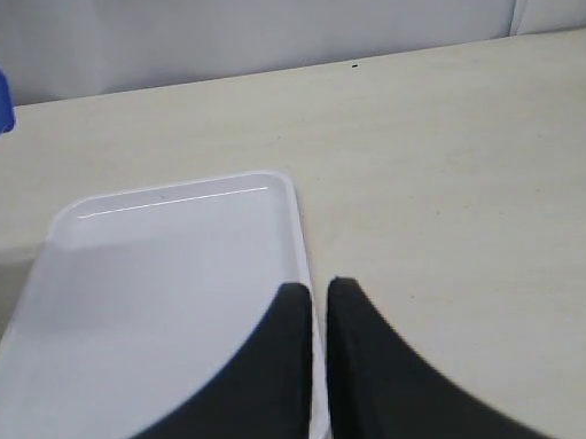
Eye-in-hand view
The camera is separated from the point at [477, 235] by 39.4cm.
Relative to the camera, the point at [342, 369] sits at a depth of 9.1cm.
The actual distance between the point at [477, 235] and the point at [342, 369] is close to 32.6cm.
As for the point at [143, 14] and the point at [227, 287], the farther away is the point at [143, 14].
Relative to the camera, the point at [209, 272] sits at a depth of 40.0cm.
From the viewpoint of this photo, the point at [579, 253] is 36.9cm away.
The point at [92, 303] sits 39.1cm from the camera.
